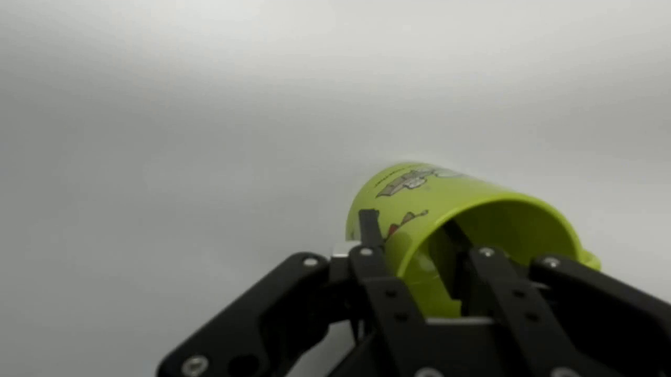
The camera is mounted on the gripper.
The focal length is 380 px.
Is the camera more than 10 centimetres away from the spot at [70, 68]? yes
Find the distance between the spot at [408, 36] and the spot at [609, 174]. (Unit: cm) No need to be exact. 18 centimetres
Distance of the spot at [609, 174] from the lens (cm)? No need to be exact. 27 centimetres
I need the actual distance from the spot at [624, 35] to the spot at [356, 18], not the on-screen one. (Unit: cm) No need to be exact. 18 centimetres
